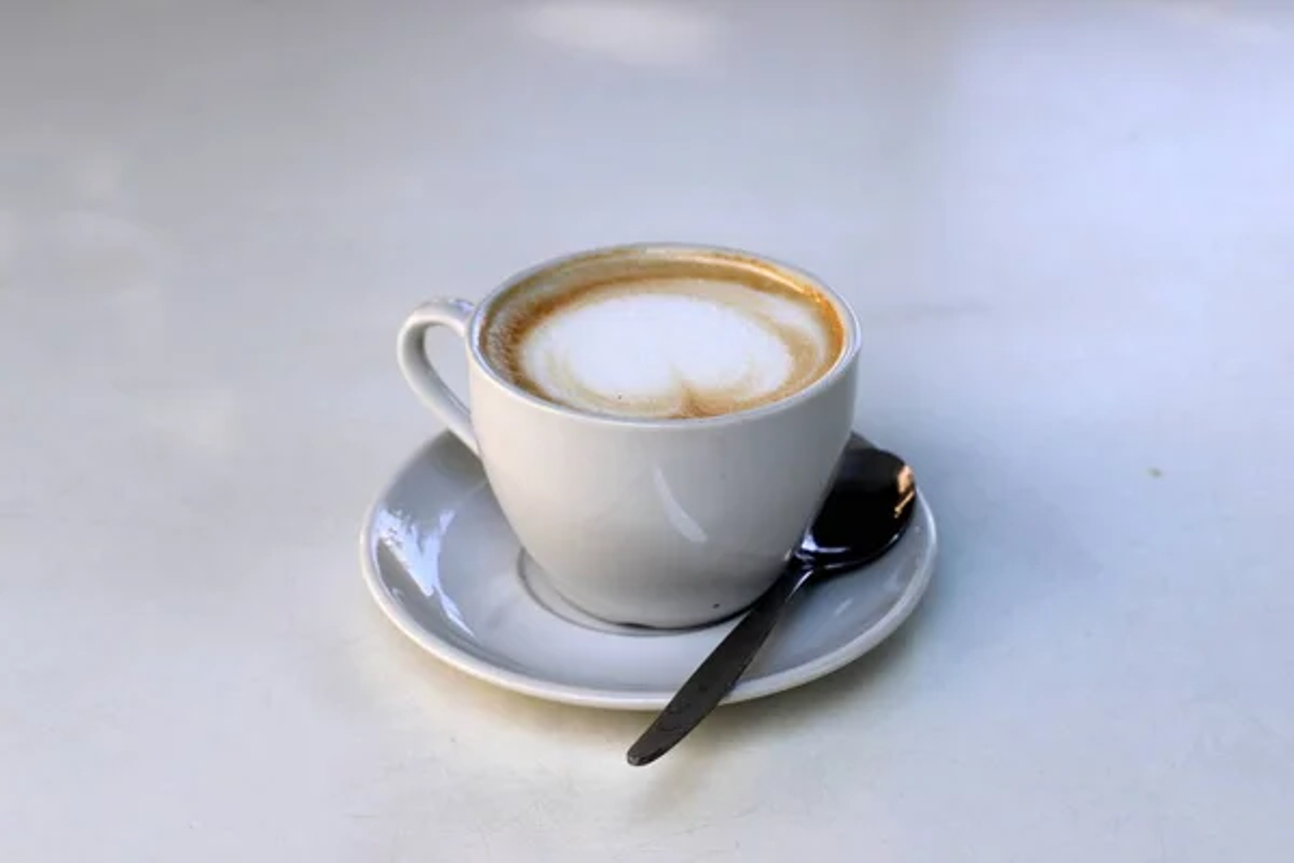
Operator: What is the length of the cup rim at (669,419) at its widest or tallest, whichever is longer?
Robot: 10 cm
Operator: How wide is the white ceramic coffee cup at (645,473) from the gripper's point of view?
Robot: 10 cm
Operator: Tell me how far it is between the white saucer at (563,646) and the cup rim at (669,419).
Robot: 7 cm
